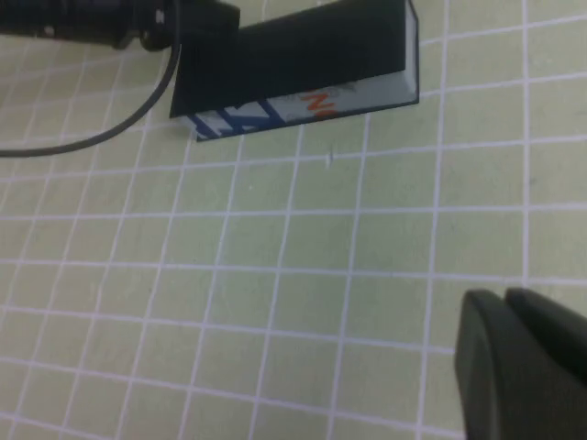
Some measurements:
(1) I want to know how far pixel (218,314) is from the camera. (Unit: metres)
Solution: 0.378 metres.
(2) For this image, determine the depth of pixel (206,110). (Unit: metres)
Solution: 0.403 metres.
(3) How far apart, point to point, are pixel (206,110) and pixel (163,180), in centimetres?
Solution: 8.1 centimetres.
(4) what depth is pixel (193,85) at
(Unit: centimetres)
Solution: 41.6 centimetres.
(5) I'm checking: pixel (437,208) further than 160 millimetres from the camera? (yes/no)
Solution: Yes.
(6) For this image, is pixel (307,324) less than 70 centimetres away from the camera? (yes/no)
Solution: Yes.
